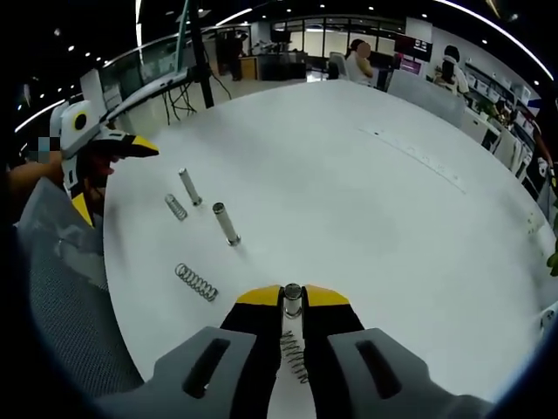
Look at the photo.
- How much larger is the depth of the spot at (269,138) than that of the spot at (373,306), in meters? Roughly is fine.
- Just about 0.21m.
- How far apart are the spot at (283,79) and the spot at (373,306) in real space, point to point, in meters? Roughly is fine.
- Around 5.07m.
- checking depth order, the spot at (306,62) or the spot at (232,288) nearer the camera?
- The spot at (232,288), it seems.
